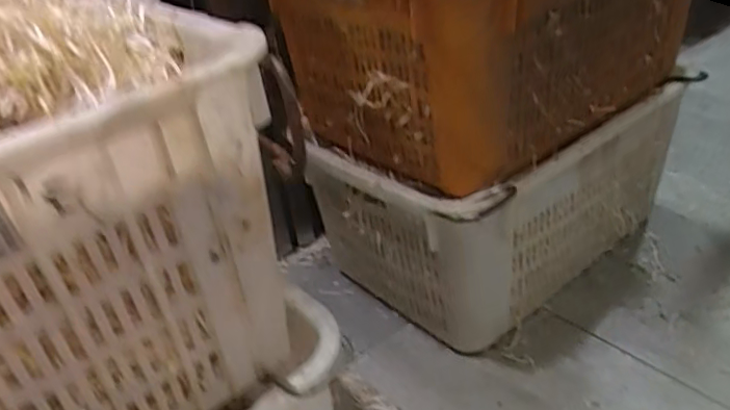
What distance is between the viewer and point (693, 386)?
0.81 meters

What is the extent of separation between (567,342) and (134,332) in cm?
68.7

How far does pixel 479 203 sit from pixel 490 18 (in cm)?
21.6

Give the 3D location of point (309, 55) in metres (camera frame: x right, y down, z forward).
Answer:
(-0.079, -0.211, 0.843)

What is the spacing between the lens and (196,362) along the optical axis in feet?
1.52

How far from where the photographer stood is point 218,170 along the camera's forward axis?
40.1cm

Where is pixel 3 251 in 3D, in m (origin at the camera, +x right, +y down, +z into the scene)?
(-0.205, 0.026, 0.337)

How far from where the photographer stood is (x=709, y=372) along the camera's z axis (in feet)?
2.71

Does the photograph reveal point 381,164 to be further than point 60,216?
Yes

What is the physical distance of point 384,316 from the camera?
1004mm

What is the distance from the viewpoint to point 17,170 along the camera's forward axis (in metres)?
0.32

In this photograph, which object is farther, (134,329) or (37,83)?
(134,329)

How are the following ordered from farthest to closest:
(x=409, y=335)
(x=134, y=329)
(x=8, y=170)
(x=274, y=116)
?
(x=409, y=335) > (x=274, y=116) > (x=134, y=329) > (x=8, y=170)

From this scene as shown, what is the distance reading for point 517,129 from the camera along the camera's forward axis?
2.498 ft

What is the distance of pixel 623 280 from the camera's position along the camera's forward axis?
100.5 cm

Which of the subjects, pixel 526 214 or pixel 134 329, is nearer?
pixel 134 329

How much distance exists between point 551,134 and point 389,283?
13.37 inches

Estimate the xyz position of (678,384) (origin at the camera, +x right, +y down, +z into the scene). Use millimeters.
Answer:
(432, 247, 819)

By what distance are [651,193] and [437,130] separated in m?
0.55

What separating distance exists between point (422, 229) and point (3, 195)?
539 millimetres

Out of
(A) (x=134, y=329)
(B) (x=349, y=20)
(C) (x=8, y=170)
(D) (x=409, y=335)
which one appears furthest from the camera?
(D) (x=409, y=335)

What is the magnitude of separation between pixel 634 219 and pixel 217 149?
0.86 meters

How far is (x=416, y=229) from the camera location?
0.80 meters
